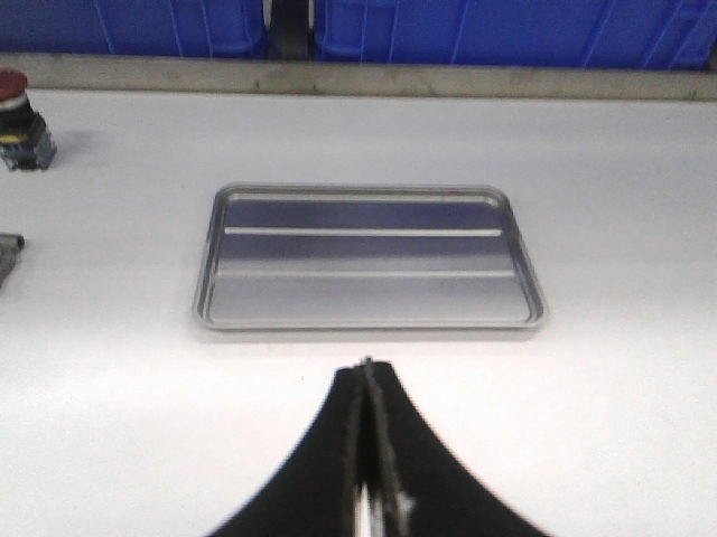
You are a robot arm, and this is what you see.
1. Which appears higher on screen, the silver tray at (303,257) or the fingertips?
the silver tray at (303,257)
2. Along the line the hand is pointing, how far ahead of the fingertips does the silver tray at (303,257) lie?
approx. 27.9 centimetres
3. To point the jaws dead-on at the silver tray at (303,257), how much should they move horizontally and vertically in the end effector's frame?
left by 4.3 centimetres, down by 7.2 centimetres
